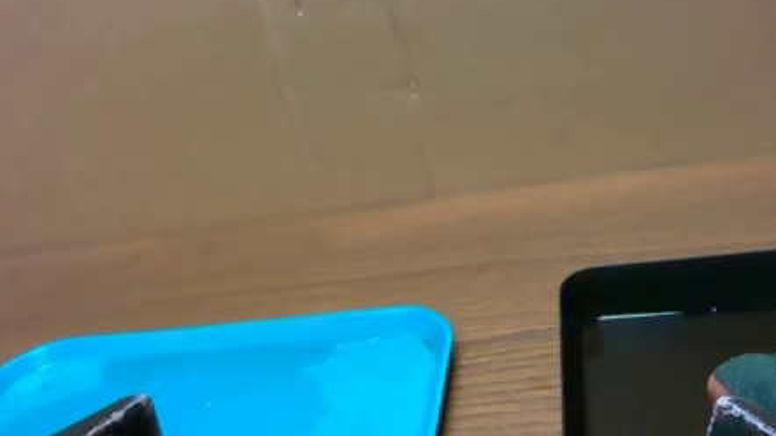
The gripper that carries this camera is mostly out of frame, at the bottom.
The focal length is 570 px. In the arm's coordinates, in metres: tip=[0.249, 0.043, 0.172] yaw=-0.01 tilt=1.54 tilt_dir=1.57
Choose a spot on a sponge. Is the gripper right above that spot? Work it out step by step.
Sponge: at (773, 382)
Spot straight below the gripper: below the picture
Offset right in the picture ~ 0.134 m
Offset up in the picture ~ 0.141 m
Picture right, in the arm's axes = (cos(yaw), sin(yaw)) = (cos(-0.01), sin(-0.01)) = (1.000, -0.010)
Picture up, in the arm's axes = (-sin(yaw), cos(yaw)) = (0.010, 1.000)
Move = offset right * picture right + offset up * picture up = 0.134 * (1.000, -0.010) + 0.141 * (0.010, 1.000) = (0.135, 0.140) m
Target = tip + move = (0.249, 0.043) + (0.135, 0.140) = (0.384, 0.183) m
Length of the move = sqrt(0.135**2 + 0.140**2) = 0.194 m
Lined up (within 0.02 m)? 0.194 >= 0.02, so no
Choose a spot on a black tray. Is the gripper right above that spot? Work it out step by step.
Black tray: at (646, 414)
Spot straight below the gripper: below the picture
Offset right in the picture ~ 0.078 m
Offset up in the picture ~ 0.162 m
Picture right, in the arm's axes = (cos(yaw), sin(yaw)) = (cos(-0.01), sin(-0.01)) = (1.000, -0.010)
Picture up, in the arm's axes = (-sin(yaw), cos(yaw)) = (0.010, 1.000)
Move = offset right * picture right + offset up * picture up = 0.078 * (1.000, -0.010) + 0.162 * (0.010, 1.000) = (0.080, 0.161) m
Target = tip + move = (0.249, 0.043) + (0.080, 0.161) = (0.329, 0.204) m
Length of the move = sqrt(0.080**2 + 0.161**2) = 0.180 m
Lined up (within 0.02 m)? 0.180 >= 0.02, so no
